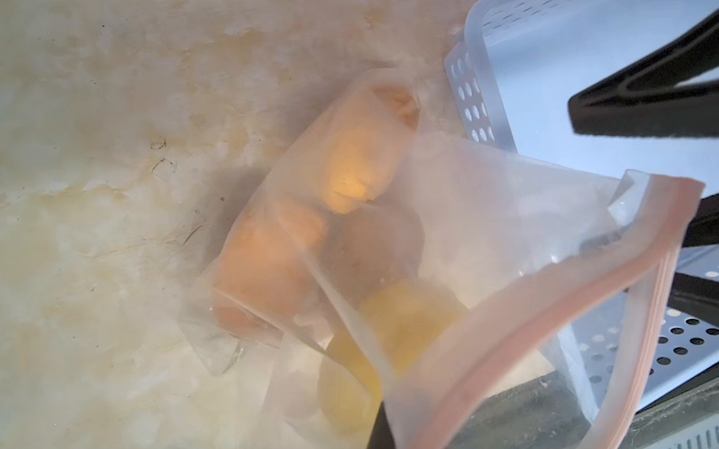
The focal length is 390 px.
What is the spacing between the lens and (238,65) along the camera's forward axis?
0.868 ft

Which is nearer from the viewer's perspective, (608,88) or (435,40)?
(608,88)

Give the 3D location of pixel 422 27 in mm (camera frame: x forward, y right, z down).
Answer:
(273, 48, -136)

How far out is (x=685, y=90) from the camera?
8.5 cm

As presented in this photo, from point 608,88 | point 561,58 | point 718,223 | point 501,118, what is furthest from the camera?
point 561,58

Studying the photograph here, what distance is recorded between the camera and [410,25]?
27.2 cm

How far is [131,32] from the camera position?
0.841 feet

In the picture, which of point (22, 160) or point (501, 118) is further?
point (22, 160)

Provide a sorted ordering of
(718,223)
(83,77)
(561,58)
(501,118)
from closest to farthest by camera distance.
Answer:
(718,223) < (501,118) < (83,77) < (561,58)

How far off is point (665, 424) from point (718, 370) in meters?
0.072

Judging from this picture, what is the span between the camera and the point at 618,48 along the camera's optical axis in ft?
0.943

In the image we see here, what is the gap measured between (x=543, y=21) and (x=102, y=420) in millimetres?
412

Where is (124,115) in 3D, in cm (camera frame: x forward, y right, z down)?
(26.2, -14.9, -6.6)

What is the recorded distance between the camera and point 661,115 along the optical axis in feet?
0.290

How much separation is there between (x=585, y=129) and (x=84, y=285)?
30.1 centimetres

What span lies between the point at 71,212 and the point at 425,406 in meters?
0.273

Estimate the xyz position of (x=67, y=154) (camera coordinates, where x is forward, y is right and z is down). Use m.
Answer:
(0.262, -0.181, -0.042)

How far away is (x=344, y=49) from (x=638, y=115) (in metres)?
0.216

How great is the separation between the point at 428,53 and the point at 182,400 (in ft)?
0.950

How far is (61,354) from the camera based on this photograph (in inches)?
10.88

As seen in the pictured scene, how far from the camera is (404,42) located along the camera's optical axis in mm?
273

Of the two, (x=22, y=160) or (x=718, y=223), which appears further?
(x=22, y=160)

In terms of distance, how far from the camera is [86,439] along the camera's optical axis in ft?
0.935
